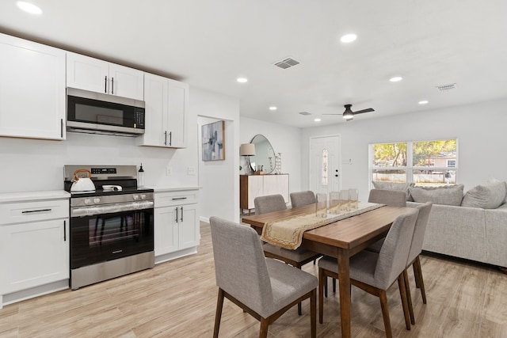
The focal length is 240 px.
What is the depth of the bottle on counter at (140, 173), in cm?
326.0
